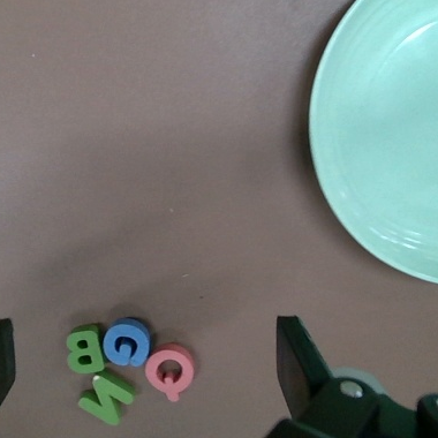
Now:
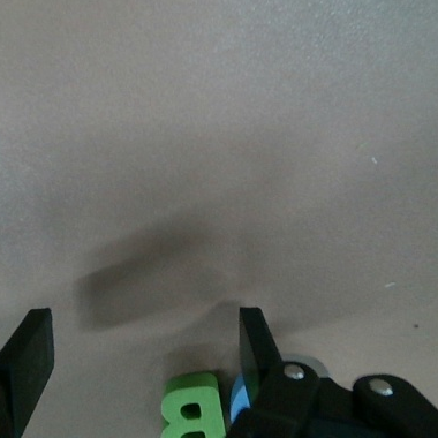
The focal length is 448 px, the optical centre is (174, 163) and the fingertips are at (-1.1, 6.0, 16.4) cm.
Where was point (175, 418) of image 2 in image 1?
[74, 348]
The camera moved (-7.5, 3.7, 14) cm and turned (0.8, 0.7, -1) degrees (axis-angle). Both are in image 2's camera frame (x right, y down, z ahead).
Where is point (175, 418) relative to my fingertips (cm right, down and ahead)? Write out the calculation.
Same point in image 1: (74, 348)
Lens distortion: small
Without the rotation = (74, 348) rotated by (-0.8, -0.7, 1) degrees = (64, 354)
Shift in x = 64 - 175 = -111 px
Pixels from centre = 64 - 174 = -110 px
Depth = (focal length · move right - pixels from centre · move ahead) / shift = (448 · (-7.5) - (-110) · 14) / (-111) = (-3360 - (-1540)) / (-111) = -1820 / (-111) = 16.4 cm
Right of the camera ≈ 0.0 cm
Down from the camera ≈ 9.5 cm
From the fingertips = (right, down, depth) - fingertips = (0.0, 9.5, 16.4) - (-1.1, 6.0, 16.4) = (1.1, 3.5, 0.0) cm
Between the fingers? no
